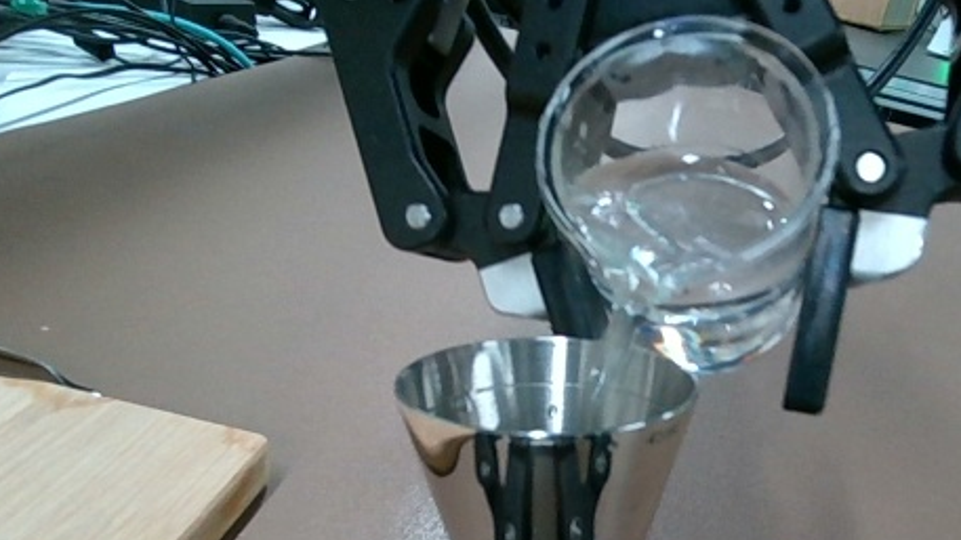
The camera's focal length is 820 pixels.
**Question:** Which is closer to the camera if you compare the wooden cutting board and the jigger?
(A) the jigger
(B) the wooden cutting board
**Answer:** A

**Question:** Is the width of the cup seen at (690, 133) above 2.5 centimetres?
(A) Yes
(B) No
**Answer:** A

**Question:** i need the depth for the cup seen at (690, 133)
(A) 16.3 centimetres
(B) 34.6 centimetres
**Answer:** A

